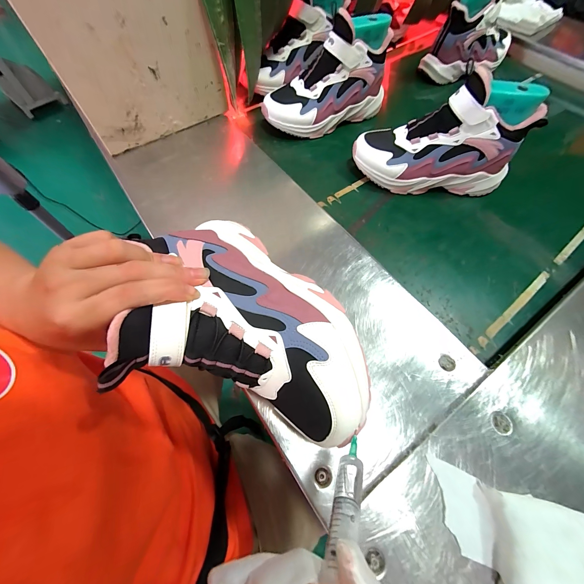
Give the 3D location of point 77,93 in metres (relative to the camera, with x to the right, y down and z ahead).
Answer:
(-0.319, -0.296, 0.388)

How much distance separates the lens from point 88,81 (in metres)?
0.383

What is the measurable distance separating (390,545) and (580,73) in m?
1.061

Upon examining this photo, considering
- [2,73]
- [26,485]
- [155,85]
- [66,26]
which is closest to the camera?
[26,485]

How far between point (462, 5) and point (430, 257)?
21.56 inches

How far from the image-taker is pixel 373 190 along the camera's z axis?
1.541 feet

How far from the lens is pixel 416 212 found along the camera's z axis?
0.449 m

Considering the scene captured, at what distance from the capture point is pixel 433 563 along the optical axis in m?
0.222

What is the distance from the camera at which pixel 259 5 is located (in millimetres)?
433

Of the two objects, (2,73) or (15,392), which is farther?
(2,73)

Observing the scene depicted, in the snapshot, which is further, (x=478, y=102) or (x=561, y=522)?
(x=478, y=102)

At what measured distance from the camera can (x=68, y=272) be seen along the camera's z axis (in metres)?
0.174

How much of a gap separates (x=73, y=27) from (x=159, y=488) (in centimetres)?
55.4

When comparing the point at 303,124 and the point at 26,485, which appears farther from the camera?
the point at 303,124

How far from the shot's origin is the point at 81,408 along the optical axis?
199mm

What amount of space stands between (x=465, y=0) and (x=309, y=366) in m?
0.800

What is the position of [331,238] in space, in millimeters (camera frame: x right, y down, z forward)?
(58, -79, 385)

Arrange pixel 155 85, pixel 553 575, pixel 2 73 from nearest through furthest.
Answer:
pixel 553 575 → pixel 155 85 → pixel 2 73

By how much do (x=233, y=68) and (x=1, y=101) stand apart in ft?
7.488

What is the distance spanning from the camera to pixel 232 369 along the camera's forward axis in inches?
8.21

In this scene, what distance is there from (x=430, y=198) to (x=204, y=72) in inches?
17.76

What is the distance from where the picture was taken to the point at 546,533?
0.204 metres

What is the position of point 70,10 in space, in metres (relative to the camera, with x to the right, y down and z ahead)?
(-0.275, -0.350, 0.324)
